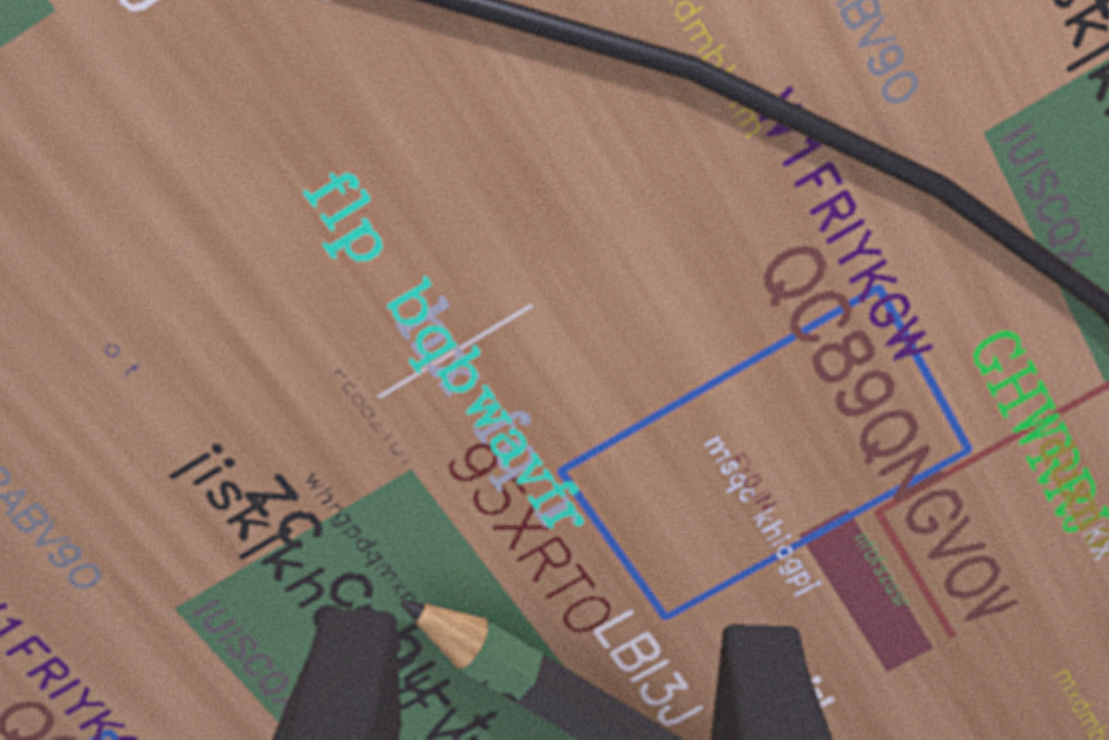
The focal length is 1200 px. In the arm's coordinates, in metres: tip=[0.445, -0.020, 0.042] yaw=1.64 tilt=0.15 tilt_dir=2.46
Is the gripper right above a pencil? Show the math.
Pencil: at (532, 678)
Spot straight below the gripper: (525, 411)
Gap right in the image ≈ 0.002 m
Gap up in the image ≈ -0.047 m
Image right, in the arm's axes = (cos(yaw), sin(yaw)) = (cos(1.64), sin(1.64)) = (-0.069, 0.998)
Image up, in the arm's axes = (-sin(yaw), cos(yaw)) = (-0.998, -0.069)
Move = gap right · image right + gap up · image up = 0.002 · (-0.069, 0.998) + (-0.047) · (-0.998, -0.069) = (0.047, 0.005) m
Target = tip + move = (0.445, -0.020) + (0.047, 0.005) = (0.492, -0.015) m
Distance to move = √(0.047² + 0.005²) = 0.047 m
Lined up (within 0.02 m)? 0.047 ≥ 0.02, so no
